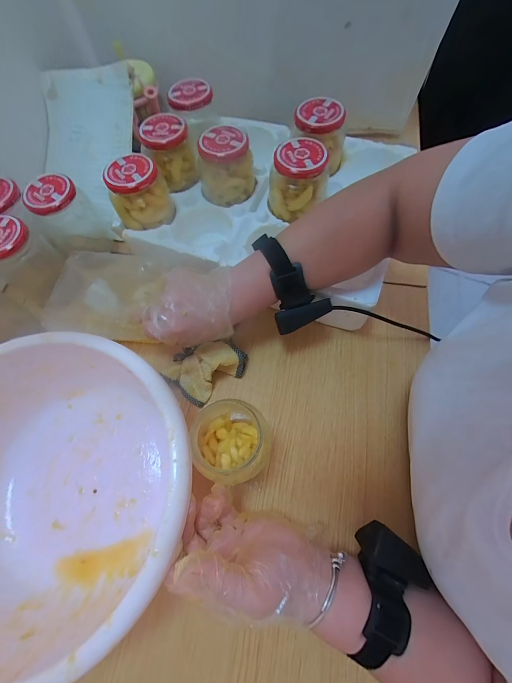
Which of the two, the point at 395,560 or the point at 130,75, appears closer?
the point at 395,560

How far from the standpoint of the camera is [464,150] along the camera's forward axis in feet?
0.81

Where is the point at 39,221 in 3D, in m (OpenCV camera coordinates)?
(-0.321, -0.173, 0.430)

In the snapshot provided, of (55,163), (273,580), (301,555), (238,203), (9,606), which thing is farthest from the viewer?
(55,163)

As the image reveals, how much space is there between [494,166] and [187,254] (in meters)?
0.33

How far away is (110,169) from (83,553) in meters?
0.49

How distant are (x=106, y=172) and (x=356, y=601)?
574 millimetres

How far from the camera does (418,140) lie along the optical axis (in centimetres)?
67.7

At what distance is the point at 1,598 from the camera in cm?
27.2

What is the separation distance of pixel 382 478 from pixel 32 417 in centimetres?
45.7

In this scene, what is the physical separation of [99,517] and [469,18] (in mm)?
928

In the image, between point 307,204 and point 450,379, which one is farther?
point 307,204

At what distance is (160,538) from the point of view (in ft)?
0.70

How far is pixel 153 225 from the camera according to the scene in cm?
44.2

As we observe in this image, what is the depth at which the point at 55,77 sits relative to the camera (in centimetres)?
51.7

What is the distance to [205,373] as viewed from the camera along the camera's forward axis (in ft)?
1.23

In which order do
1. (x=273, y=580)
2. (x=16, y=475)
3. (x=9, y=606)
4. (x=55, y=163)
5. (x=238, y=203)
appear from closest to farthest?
1. (x=273, y=580)
2. (x=9, y=606)
3. (x=16, y=475)
4. (x=238, y=203)
5. (x=55, y=163)

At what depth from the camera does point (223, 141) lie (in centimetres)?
42.0

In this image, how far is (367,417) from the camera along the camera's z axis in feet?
1.22

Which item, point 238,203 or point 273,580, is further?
point 238,203

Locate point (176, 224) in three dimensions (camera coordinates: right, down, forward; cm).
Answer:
(-12.1, -17.4, 44.4)

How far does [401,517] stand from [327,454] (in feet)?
0.34

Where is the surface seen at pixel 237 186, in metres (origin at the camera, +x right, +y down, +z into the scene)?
(-0.027, -0.229, 0.448)
